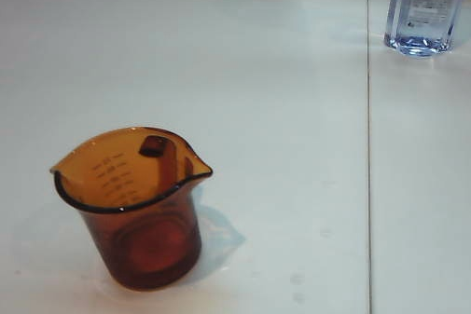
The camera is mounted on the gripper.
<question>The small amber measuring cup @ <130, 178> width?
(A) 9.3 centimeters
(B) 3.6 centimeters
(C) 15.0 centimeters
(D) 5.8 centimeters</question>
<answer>D</answer>
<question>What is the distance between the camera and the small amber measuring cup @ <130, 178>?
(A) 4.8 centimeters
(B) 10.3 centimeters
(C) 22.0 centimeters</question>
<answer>C</answer>
